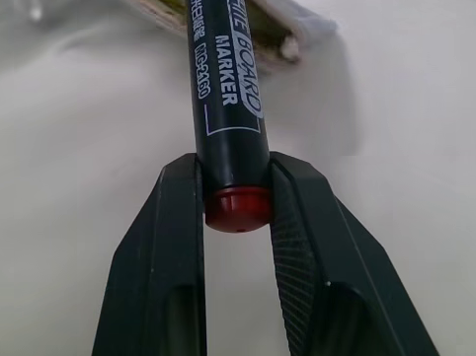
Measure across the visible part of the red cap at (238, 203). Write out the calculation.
Physical size ≈ 1.1 cm
Endpoints: (238, 187), (238, 232)
Apparent size = 232 - 187 = 45 px
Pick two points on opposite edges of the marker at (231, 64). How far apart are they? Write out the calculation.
Physical size ≈ 1.8 cm
Endpoints: (190, 70), (255, 62)
Apparent size = √((255 - 190)² + (70 - 62)²) = 65 px
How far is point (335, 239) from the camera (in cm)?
6.4
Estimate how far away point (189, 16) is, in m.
0.118
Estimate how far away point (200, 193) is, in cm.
7.8
